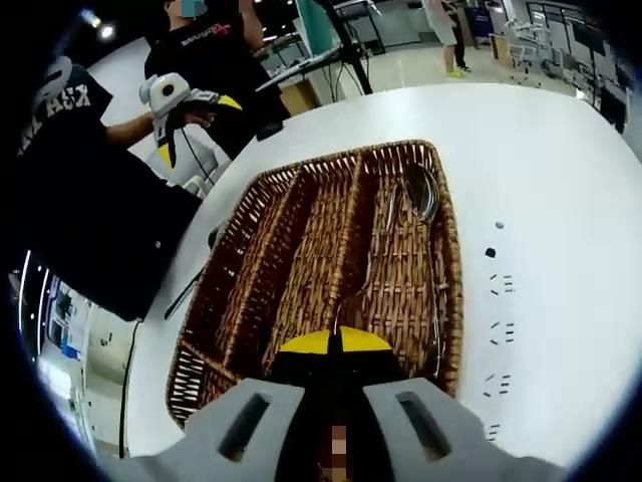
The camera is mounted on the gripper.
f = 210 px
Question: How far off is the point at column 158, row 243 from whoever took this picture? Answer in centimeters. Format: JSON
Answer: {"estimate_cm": 40}

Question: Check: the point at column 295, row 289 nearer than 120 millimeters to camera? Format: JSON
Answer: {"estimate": false}

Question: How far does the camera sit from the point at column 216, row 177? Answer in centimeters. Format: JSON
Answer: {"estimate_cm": 141}

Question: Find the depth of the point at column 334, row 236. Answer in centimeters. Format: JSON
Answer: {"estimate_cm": 23}

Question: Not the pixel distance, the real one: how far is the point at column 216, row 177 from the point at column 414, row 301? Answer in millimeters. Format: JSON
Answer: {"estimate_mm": 1653}

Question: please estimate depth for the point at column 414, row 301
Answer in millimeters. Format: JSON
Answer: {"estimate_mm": 153}

